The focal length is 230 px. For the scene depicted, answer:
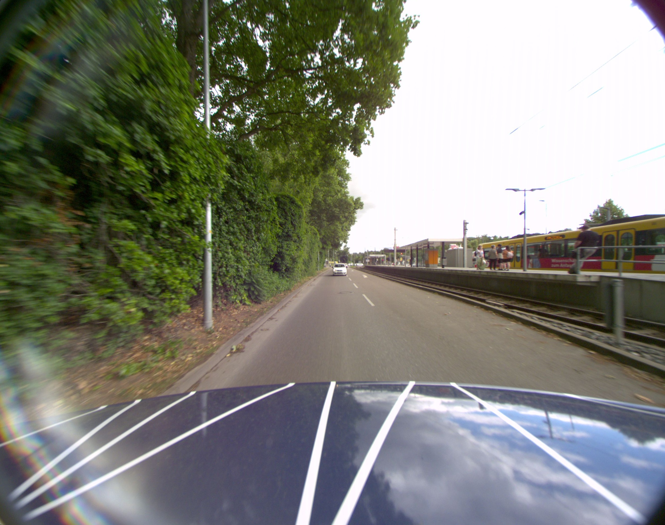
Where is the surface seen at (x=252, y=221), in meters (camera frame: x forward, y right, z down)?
(7.01, -2.46, -1.30)

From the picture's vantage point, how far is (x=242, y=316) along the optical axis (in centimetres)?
639

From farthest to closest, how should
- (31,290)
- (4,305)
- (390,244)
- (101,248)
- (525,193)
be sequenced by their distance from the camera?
(390,244)
(525,193)
(101,248)
(31,290)
(4,305)

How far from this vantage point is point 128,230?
10.6 ft

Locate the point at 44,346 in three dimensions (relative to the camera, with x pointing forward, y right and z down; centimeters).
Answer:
(235, -291, 82)

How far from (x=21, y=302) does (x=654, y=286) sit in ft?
39.5

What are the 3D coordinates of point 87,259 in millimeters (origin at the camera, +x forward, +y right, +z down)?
(2937, -3102, -68)

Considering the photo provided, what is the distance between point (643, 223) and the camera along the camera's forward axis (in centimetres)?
1106

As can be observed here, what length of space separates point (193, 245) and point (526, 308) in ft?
35.2

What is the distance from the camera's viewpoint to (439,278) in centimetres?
1877

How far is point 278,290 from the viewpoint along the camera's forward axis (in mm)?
9828

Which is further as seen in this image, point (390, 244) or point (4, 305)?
point (390, 244)

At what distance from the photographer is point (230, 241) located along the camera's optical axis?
6143 millimetres

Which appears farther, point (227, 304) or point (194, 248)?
point (227, 304)

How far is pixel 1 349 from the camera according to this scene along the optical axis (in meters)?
1.92

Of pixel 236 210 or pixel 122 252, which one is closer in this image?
pixel 122 252

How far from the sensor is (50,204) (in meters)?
2.10

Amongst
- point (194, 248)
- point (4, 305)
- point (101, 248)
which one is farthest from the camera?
point (194, 248)

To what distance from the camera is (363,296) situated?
452 inches

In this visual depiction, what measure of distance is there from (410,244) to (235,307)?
23.3 meters

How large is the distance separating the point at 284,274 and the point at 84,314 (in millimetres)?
10185

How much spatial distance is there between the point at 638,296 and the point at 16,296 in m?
12.1

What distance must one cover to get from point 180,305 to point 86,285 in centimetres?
136
